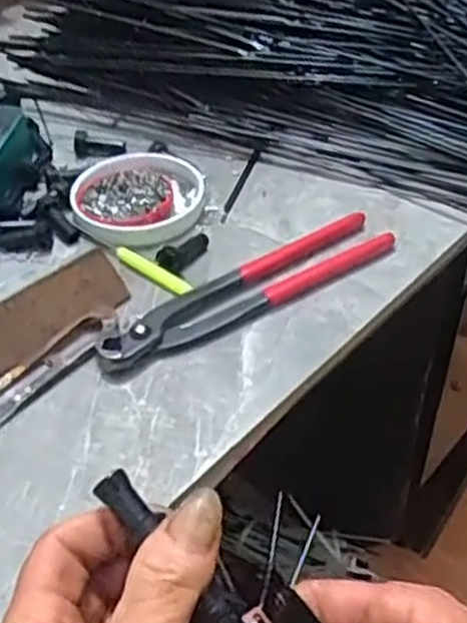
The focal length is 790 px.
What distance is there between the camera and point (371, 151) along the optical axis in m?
0.58

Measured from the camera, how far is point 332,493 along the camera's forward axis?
1062 millimetres

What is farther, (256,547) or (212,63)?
(256,547)

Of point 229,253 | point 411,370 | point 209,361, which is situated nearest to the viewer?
point 209,361

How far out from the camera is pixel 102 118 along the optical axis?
0.65 metres

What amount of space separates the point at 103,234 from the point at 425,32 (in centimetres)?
32.0

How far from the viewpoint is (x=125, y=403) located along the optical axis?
16.57 inches

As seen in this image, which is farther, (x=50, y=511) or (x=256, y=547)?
(x=256, y=547)

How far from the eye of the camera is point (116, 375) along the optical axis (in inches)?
17.06

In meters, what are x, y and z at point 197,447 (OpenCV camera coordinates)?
(-0.018, 0.068, 0.399)

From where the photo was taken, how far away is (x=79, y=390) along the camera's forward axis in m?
0.43

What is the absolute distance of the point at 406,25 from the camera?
64.0 centimetres

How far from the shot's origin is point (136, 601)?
0.24 meters

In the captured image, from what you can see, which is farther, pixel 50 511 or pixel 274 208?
pixel 274 208

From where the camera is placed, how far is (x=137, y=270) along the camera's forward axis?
500 millimetres

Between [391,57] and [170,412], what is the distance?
0.37 m

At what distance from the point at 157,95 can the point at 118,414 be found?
316 mm

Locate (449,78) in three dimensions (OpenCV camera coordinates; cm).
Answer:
(16.7, -18.0, 59.9)

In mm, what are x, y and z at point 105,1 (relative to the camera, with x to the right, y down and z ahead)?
(-113, -274, 692)

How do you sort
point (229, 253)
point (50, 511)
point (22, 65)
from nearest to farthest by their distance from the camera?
point (50, 511) < point (229, 253) < point (22, 65)

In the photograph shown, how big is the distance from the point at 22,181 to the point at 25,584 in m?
0.38

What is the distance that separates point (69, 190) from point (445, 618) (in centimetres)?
38.2

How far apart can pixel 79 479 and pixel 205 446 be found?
0.209ft
